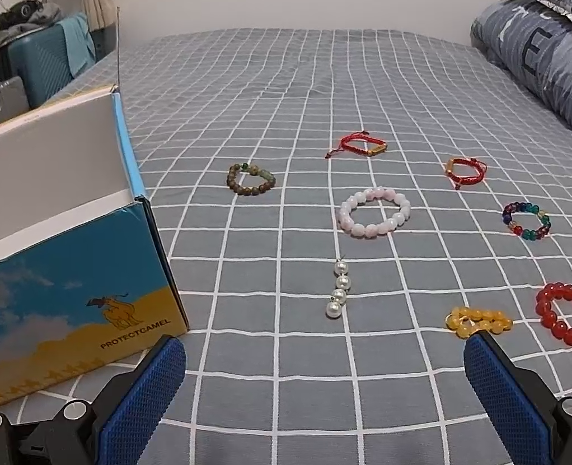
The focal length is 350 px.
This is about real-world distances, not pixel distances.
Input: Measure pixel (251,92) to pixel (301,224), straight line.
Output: about 48.9 cm
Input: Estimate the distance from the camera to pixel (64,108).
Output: about 29.1 cm
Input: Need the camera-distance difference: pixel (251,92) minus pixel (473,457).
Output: about 55.5 cm
